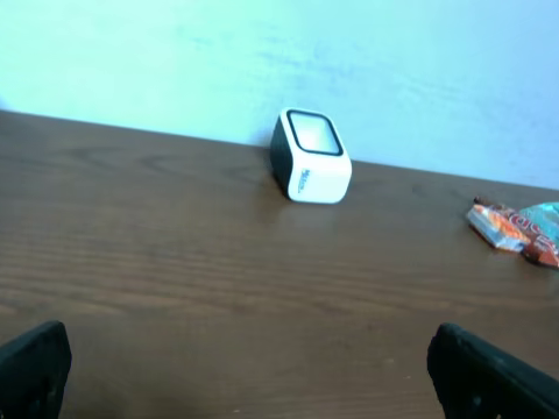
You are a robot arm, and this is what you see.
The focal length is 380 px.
Need the farther of point (160, 142) and point (61, 45) from the camera. Answer: Point (160, 142) is the more distant one.
I need to know which is nearer the camera, point (218, 315) or point (172, 148). Answer: Going with point (218, 315).
Depth check: is point (199, 265) in front of point (393, 193) from the camera's point of view? Return a boolean. Answer: true
